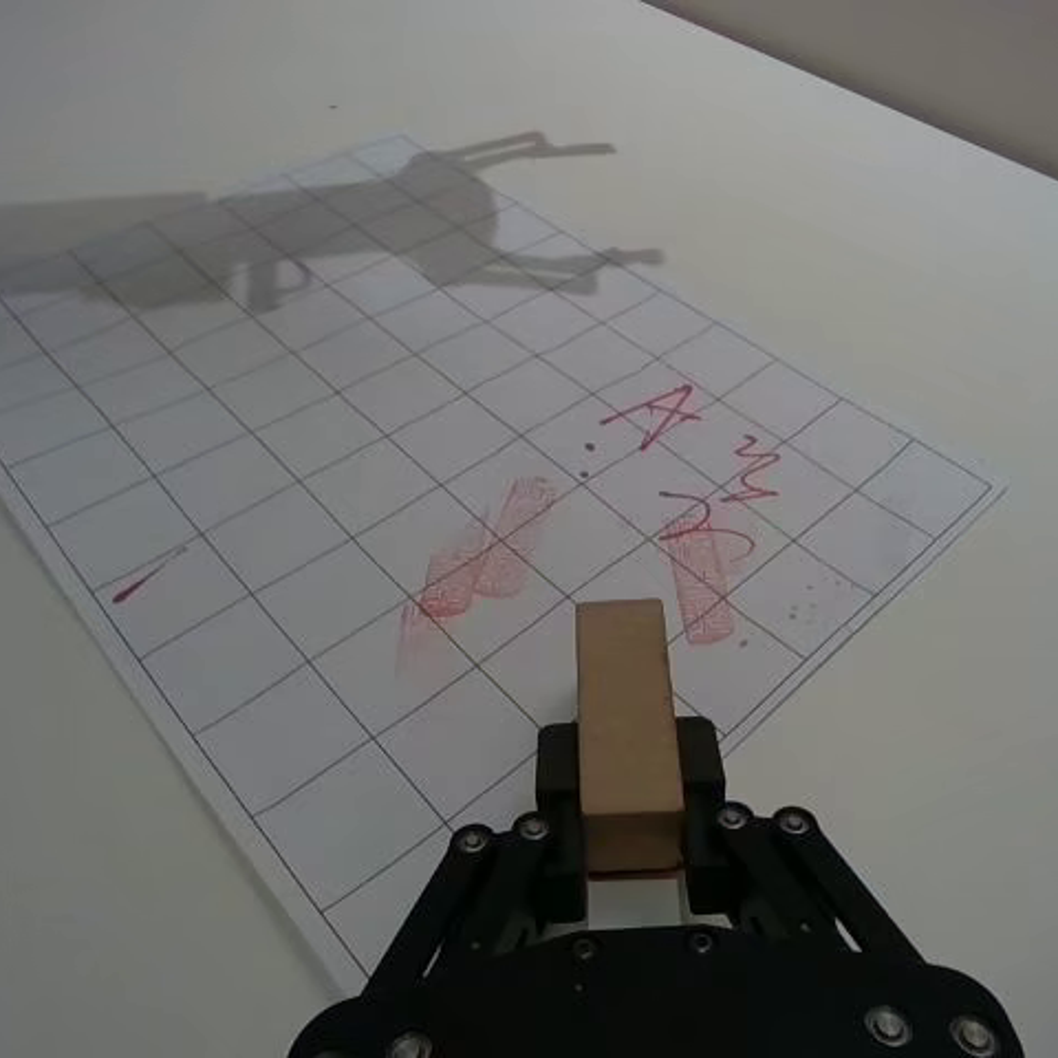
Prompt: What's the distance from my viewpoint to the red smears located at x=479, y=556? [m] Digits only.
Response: 0.236

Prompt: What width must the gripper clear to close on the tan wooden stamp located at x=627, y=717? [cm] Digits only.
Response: 1.8

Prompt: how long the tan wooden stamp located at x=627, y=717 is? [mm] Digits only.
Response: 52

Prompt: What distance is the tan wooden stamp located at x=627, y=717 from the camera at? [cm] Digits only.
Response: 16.3

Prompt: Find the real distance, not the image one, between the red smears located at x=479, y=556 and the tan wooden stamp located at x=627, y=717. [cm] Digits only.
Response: 8.7

